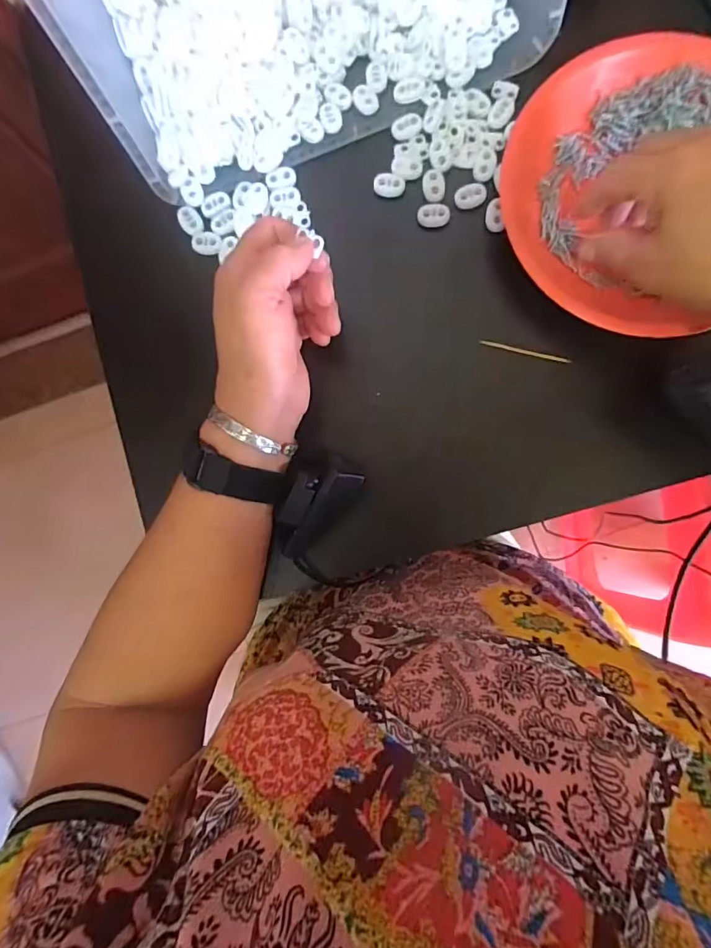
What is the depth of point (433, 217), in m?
0.34
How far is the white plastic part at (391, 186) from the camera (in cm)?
34.3
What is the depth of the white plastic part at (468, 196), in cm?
33.7
